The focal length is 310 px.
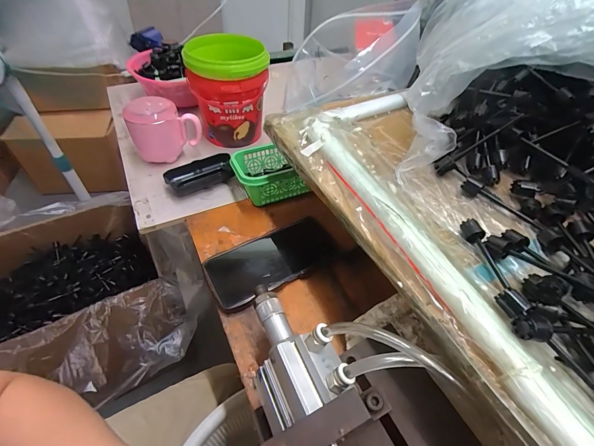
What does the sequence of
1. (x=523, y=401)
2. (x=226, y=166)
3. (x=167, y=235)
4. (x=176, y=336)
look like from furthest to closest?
(x=167, y=235)
(x=176, y=336)
(x=226, y=166)
(x=523, y=401)

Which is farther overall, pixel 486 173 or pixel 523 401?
pixel 486 173

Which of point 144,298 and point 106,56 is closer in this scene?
point 144,298

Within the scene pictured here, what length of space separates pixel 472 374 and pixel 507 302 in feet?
0.166

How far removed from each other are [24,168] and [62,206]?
92.6 cm

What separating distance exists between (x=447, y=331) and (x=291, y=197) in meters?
0.322

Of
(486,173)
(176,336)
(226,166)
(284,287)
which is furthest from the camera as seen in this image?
(176,336)

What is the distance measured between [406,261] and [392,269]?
12mm

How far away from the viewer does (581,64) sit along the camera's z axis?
0.846ft

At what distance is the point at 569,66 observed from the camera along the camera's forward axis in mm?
265

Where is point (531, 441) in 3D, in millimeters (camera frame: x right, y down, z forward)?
(123, 115, 161)

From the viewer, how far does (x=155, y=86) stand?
0.591m

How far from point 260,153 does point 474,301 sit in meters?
0.379

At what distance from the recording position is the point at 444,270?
21.4 centimetres

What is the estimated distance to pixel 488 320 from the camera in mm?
188

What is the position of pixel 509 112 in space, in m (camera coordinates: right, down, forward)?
(0.207, -0.107, 0.297)

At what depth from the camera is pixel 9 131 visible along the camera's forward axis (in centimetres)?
127.2

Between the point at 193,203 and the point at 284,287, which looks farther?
the point at 193,203

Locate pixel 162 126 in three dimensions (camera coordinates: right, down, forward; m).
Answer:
(-0.210, -0.151, 0.479)

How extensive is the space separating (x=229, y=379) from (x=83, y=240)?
606mm

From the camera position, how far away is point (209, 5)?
1.437m

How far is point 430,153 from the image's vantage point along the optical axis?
29.7cm

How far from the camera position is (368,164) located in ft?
1.018
